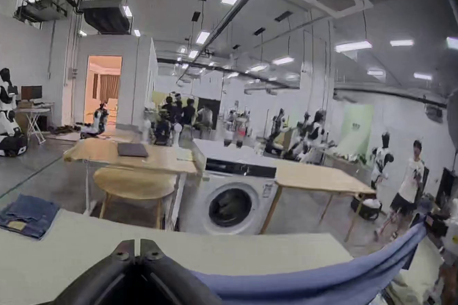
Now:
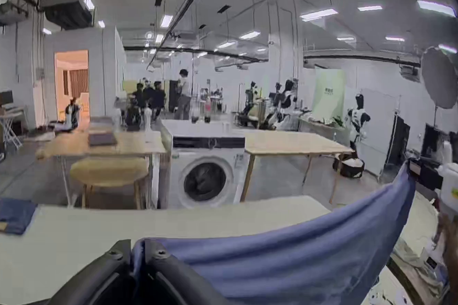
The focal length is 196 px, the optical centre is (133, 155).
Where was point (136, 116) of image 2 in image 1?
[165, 130]
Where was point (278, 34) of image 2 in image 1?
[311, 62]
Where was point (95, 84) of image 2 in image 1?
[125, 92]
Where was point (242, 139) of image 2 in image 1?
[274, 169]
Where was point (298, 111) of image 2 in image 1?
[324, 144]
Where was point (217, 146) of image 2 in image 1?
[248, 173]
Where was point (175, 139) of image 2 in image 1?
[208, 161]
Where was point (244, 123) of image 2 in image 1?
[268, 150]
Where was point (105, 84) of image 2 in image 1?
[135, 93]
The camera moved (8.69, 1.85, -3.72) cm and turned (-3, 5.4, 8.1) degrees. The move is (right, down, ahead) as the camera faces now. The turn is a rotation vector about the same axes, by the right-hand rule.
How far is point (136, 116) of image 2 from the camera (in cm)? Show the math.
Same point in image 1: (165, 130)
Lens distortion: small
Corrected for the turn = (165, 130) rotated by (3, -5.4, -8.1) degrees = (142, 117)
Disparity in x = 142 - 136 = 6 px, too small to triangulate
Estimated depth ~ 263.8 cm
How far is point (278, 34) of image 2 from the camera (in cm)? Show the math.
Same point in image 1: (311, 62)
Lens distortion: too large to triangulate
Estimated depth ~ 438.4 cm
